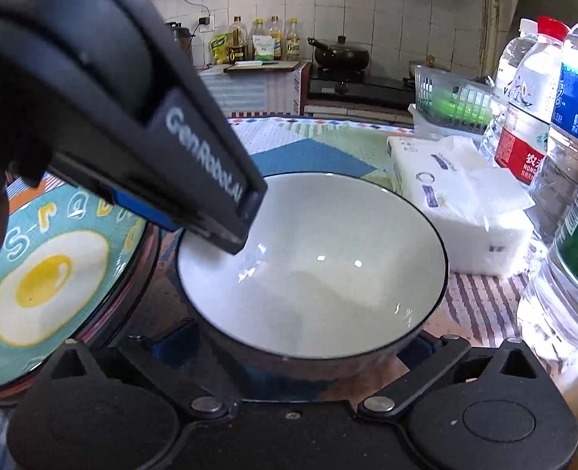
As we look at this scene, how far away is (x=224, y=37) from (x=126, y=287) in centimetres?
158.1

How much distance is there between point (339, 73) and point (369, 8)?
0.456m

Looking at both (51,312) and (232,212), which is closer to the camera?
(232,212)

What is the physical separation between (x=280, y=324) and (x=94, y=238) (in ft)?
0.507

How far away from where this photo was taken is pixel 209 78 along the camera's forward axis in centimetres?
103.8

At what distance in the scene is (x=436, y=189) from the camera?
180 mm

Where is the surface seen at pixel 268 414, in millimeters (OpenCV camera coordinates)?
(-4, 38, 53)

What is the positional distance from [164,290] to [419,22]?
1.658 metres

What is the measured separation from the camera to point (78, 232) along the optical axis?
0.191 m

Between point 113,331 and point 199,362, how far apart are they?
48mm

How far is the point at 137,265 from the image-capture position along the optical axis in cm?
12.8

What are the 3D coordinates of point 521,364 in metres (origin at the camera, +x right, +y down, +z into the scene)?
(0.073, 0.039, 0.063)

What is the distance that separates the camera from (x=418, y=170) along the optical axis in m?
0.201

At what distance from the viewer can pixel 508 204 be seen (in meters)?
0.158

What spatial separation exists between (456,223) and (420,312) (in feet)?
0.311

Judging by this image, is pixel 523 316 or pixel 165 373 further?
pixel 523 316

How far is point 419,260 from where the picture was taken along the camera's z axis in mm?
122

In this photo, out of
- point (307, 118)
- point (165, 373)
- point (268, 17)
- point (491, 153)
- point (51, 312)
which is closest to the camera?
point (165, 373)

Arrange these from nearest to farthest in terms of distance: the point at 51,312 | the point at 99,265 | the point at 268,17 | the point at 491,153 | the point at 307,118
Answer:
the point at 51,312, the point at 99,265, the point at 491,153, the point at 307,118, the point at 268,17

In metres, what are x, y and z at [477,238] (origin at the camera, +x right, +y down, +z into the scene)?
(0.126, 0.000, 0.167)

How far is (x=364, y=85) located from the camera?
1081mm

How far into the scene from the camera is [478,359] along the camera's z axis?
0.072m

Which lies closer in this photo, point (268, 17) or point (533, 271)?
point (533, 271)
